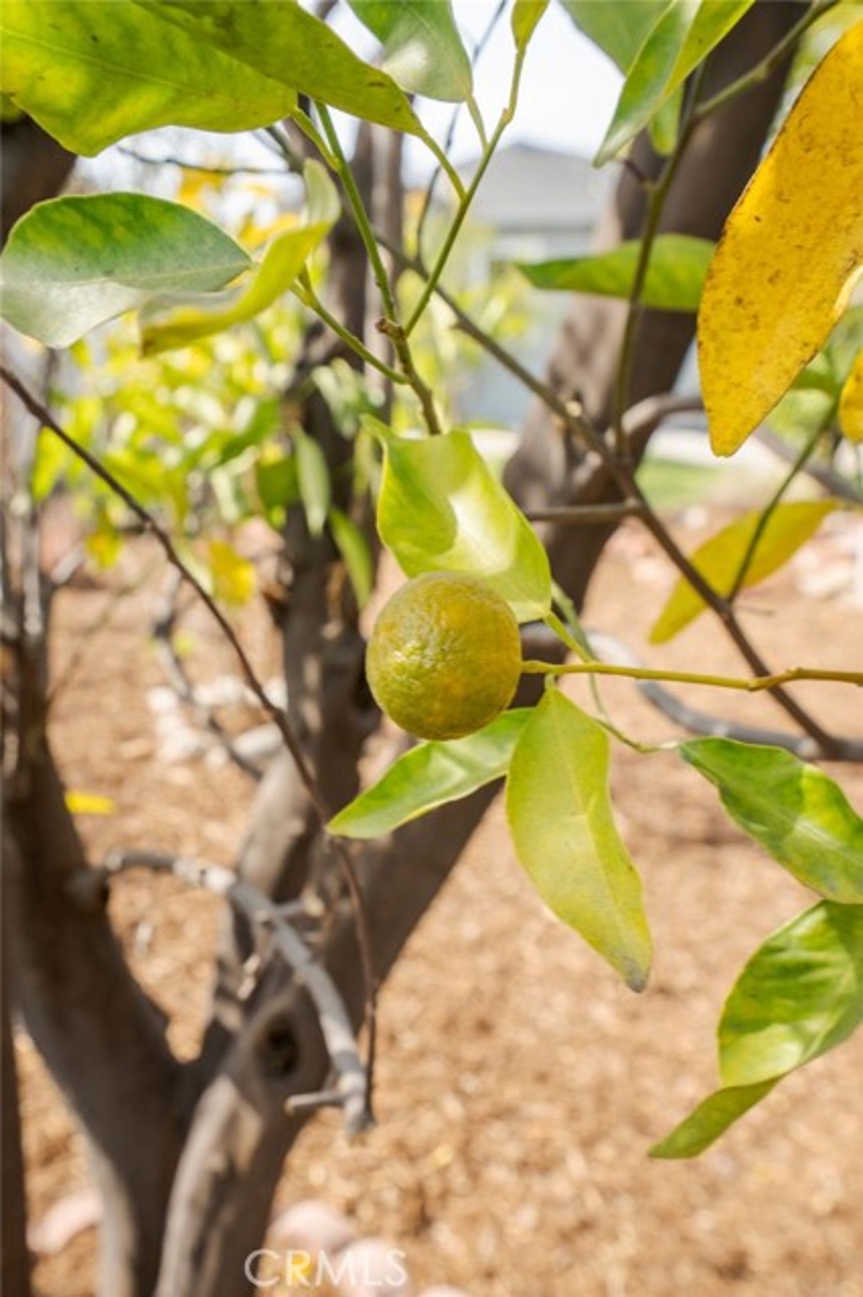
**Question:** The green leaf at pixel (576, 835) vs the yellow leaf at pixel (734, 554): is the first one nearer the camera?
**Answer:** yes

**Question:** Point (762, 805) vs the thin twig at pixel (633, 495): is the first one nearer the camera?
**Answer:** yes

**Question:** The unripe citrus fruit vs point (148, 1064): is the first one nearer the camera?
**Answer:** yes

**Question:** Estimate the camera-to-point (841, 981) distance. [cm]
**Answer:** 53.0 centimeters

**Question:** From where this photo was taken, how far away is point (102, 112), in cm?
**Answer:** 48.8 centimeters

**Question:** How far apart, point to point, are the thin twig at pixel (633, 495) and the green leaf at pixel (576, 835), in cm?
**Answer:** 22.7 centimeters

